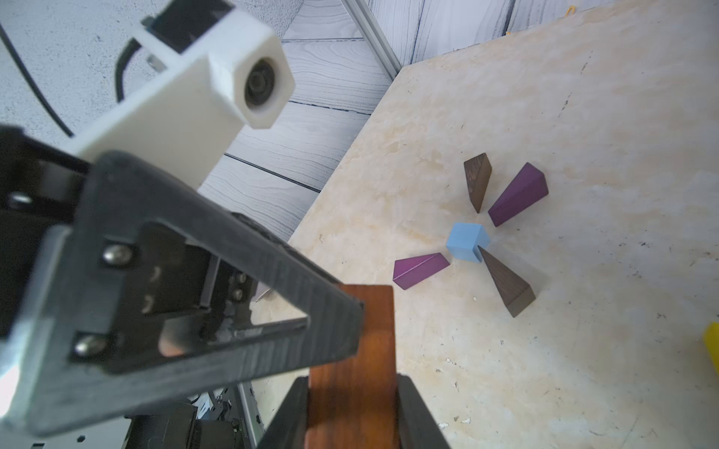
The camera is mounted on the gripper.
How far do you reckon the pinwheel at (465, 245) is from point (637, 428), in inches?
~6 in
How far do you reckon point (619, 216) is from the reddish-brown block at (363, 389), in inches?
~10 in
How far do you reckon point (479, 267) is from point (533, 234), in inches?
~2 in
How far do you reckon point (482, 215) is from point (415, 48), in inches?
~18 in
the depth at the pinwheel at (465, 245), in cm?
26 cm from the camera.
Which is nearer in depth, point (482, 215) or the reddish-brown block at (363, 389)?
The closer one is the reddish-brown block at (363, 389).
